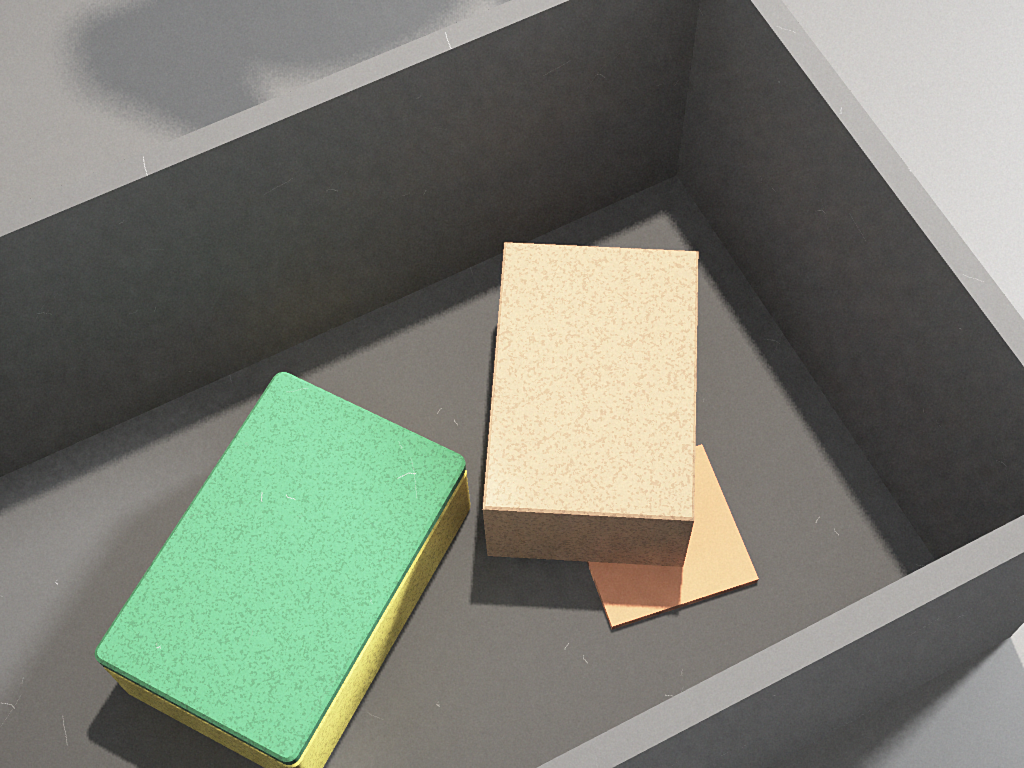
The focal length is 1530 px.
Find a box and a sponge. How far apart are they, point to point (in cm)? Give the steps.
Box: pixel (593, 405), depth ≈ 45.1 cm
Sponge: pixel (289, 576), depth ≈ 43.7 cm
Difference across the image ≈ 10.0 cm
Depth difference = 45.1 - 43.7 = 1.4 cm
Total distance = sqrt(difference across the image^2 + depth difference^2) = sqrt(10.0^2 + 1.4^2) = 10.1 cm
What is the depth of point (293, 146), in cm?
42.2
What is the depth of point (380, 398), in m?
0.503
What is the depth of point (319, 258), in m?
0.475
